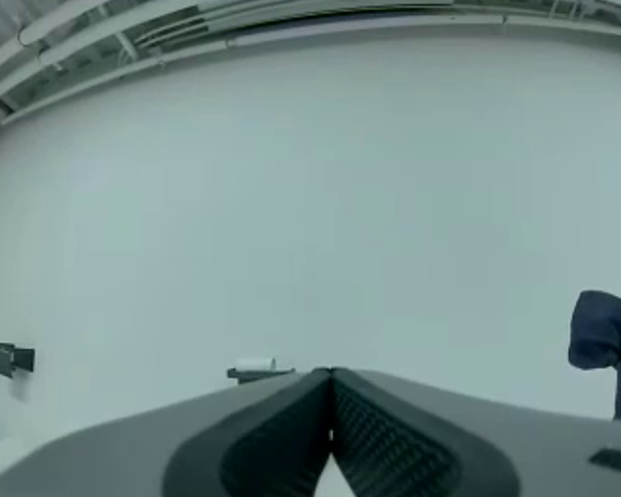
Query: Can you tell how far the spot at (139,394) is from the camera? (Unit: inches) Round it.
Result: 33 inches
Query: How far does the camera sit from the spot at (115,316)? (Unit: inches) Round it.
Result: 37 inches
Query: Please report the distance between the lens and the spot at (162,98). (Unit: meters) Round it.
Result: 1.23 meters
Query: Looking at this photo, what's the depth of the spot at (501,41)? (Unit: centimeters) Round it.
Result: 105 centimeters
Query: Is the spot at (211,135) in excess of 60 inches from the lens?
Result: No
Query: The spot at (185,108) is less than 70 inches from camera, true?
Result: Yes
